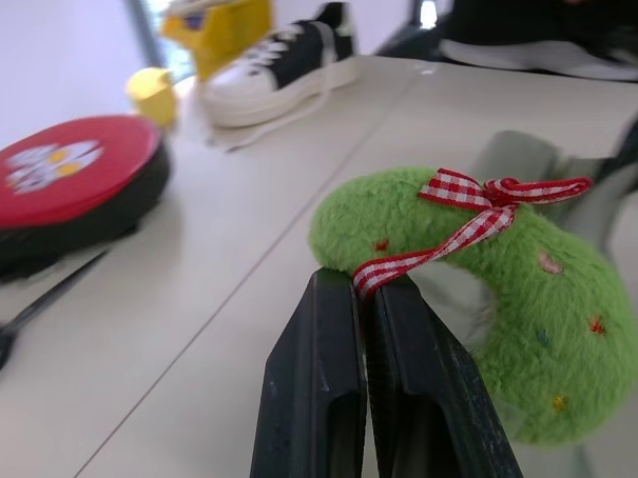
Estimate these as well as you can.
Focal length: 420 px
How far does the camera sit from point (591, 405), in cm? 8.3 cm
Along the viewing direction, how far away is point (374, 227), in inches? 3.6 in
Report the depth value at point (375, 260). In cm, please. 8.3 cm
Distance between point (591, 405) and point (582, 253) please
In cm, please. 3.2 cm
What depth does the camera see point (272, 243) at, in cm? 39.5 cm
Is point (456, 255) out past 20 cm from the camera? No
